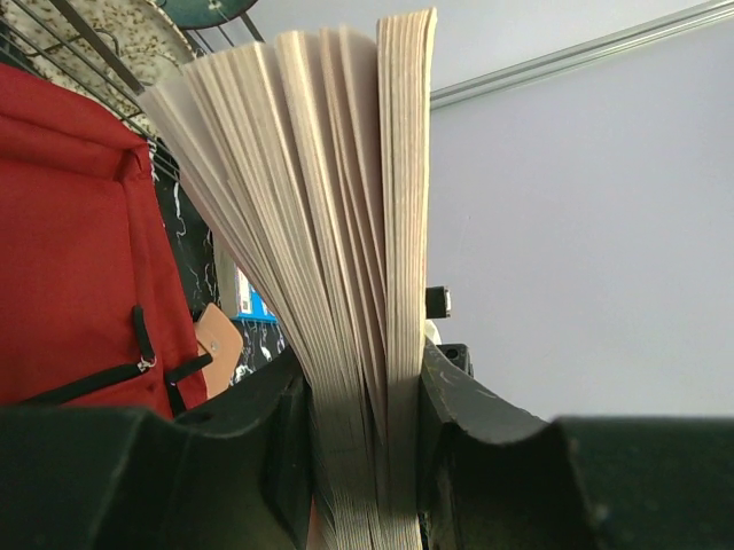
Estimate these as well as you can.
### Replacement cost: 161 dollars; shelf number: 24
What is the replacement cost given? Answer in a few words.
161 dollars

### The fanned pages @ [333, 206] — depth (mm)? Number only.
86

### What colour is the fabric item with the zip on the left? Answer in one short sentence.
The fabric item is red.

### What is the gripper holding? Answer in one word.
Book

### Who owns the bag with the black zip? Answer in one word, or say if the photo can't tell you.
Unknown

